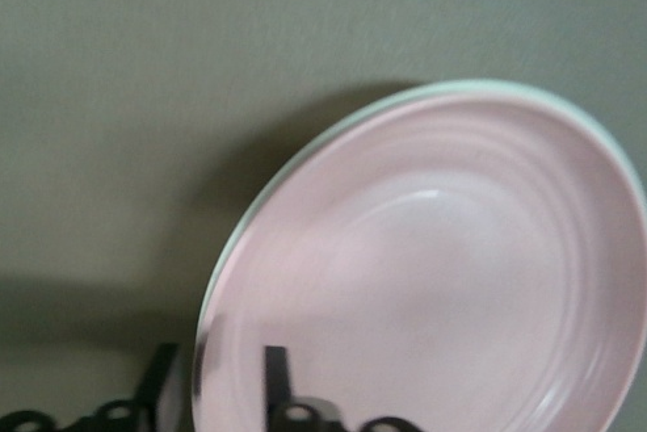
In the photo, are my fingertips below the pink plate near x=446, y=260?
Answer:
yes
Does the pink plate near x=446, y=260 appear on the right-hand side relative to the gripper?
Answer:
yes
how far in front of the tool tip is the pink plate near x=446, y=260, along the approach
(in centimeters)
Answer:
2.6
